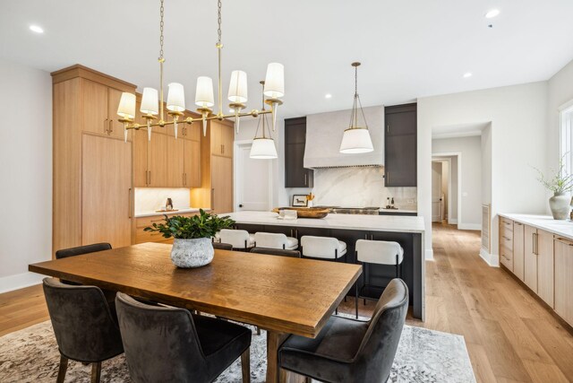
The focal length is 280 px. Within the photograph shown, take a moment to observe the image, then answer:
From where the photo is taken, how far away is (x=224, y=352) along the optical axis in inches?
51.8

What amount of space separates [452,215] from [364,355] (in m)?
9.49

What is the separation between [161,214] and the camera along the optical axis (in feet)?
15.6

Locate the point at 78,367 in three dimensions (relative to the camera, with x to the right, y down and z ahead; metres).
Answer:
(-1.44, 1.22, 1.95)

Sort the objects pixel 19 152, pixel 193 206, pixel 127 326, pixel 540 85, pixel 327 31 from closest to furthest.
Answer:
1. pixel 127 326
2. pixel 327 31
3. pixel 19 152
4. pixel 540 85
5. pixel 193 206

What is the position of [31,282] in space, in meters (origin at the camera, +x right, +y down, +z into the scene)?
(-3.29, 1.18, 3.62)

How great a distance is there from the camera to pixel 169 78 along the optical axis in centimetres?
398

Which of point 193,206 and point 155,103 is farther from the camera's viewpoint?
point 193,206

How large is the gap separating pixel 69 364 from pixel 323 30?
11.5 feet

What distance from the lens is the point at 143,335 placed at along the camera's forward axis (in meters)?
1.11

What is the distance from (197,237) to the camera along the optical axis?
5.77 feet

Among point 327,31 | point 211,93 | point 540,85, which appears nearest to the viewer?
point 211,93

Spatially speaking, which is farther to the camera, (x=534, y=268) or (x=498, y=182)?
(x=498, y=182)

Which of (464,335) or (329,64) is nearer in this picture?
(464,335)

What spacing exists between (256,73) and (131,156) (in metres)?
2.27

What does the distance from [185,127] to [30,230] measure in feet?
9.61

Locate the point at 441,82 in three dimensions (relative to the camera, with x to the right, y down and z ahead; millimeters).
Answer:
(2300, -1604, 4156)

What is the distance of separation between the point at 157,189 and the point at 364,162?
393 cm

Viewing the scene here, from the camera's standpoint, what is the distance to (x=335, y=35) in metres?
2.89

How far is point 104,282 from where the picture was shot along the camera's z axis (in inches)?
60.0

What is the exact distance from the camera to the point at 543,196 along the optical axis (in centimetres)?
411

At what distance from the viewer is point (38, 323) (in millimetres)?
2609

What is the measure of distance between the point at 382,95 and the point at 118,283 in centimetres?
455
